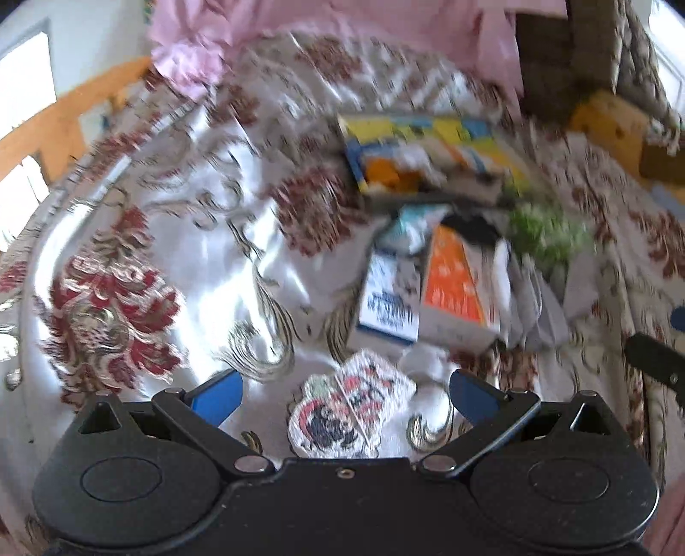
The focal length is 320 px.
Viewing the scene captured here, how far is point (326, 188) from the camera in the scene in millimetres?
390

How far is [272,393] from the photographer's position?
0.221 m

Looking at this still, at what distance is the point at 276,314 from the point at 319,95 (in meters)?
0.480

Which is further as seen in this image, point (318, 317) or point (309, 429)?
point (318, 317)

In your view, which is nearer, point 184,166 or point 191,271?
point 191,271

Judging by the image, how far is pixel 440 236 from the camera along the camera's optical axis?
0.336 meters

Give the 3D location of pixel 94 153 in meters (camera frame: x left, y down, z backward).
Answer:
(0.406, -0.230, -0.360)

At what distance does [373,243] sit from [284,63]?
0.515 metres

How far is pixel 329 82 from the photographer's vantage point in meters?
0.558

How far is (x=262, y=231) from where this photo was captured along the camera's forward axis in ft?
1.017

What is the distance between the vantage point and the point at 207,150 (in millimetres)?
362

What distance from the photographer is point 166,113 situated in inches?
16.58

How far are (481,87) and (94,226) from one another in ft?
2.741

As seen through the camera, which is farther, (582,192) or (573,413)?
(582,192)

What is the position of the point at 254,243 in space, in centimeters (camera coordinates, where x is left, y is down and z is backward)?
(8.5, -4.9, -28.9)

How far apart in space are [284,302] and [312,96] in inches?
18.18

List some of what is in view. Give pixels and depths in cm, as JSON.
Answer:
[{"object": "orange pack", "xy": [454, 278], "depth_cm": 29.5}, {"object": "flowered bedspread", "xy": [141, 240], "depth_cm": 22.6}, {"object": "colourful tray", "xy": [433, 128], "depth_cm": 56.0}, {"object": "blue-and-white pack", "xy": [388, 304], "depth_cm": 27.4}]

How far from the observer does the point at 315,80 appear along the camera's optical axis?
0.545 meters
